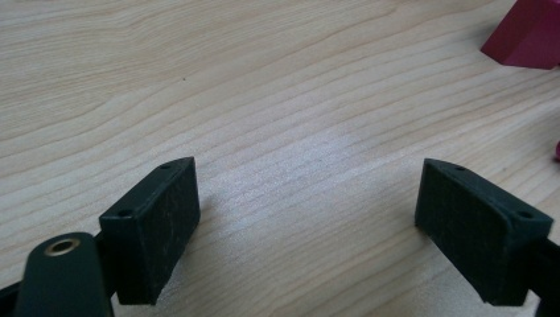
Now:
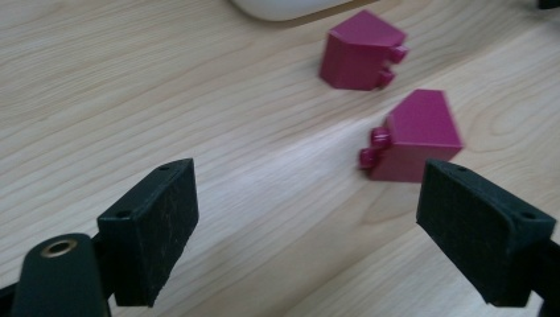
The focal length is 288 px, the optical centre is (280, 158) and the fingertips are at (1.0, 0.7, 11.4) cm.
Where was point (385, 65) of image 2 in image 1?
out of view
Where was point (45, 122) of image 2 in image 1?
[186, 81]
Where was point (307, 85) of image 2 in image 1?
[468, 59]
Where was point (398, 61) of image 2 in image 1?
out of view
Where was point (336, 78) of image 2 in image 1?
[509, 52]
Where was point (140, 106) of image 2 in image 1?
[282, 71]
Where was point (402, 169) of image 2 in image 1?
out of view
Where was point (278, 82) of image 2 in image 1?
[433, 54]
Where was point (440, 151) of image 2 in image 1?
out of view
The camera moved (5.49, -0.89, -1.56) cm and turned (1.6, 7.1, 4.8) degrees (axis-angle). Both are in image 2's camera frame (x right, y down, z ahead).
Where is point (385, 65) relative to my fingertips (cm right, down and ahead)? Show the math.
Same point in image 1: out of view, so can't triangulate
Estimated depth: about 15.7 cm
Right of the camera = (x - centre x) * depth / focal length = (385 - 280) * 15.7 / 288 = 5.7 cm
Down from the camera = (y - centre y) * depth / focal length = (65 - 158) * 15.7 / 288 = -5.1 cm
From the fingertips = (right, down, depth) - fingertips = (5.7, -5.1, 15.7) - (1.0, 0.7, 11.4) = (4.7, -5.8, 4.3) cm
Between the fingers? no
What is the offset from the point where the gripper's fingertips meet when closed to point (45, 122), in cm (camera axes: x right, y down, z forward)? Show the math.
Same point in image 1: (186, 81)
Lens distortion: small
Corrected for the turn = (186, 81) rotated by (-1.6, -7.1, -4.8) degrees = (139, 96)
Shift in x = 139 - 45 = 94 px
Pixels from centre = 139 - 280 = -141 px
Depth = (focal length * move right - pixels from centre * move ahead) / shift = (288 * 5.49 - (-141) * (-1.56)) / 94 = (1581.12 - 219.96) / 94 = 1361.16 / 94 = 14.5 cm
Right of the camera: about -12.0 cm
Down from the camera: about -1.9 cm
From the fingertips = (right, down, depth) - fingertips = (-12.0, -1.9, 14.5) - (1.0, 0.7, 11.4) = (-13.0, -2.6, 3.1) cm
Between the fingers? no
